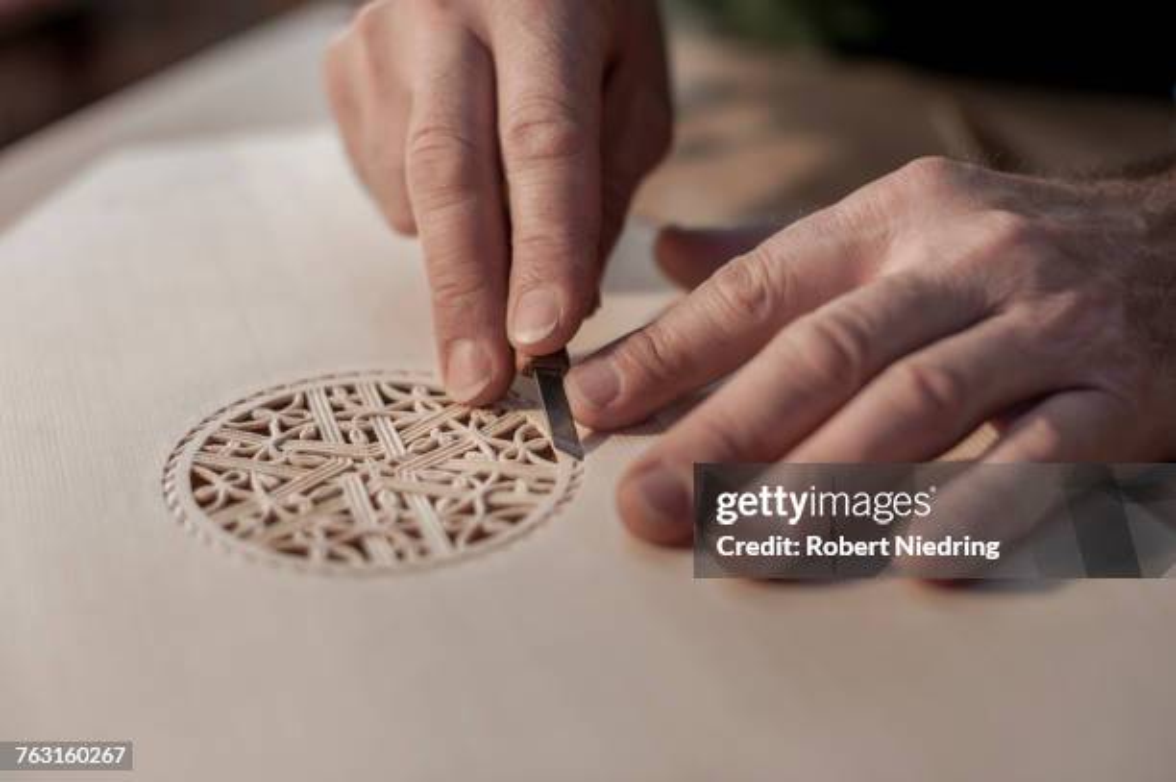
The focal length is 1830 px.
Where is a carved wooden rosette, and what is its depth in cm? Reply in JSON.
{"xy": [367, 473], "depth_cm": 38.4}
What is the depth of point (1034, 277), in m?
0.371
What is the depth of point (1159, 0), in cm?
60.0
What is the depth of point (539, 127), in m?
0.420
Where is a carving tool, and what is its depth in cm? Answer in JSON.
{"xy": [556, 400], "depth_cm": 40.5}
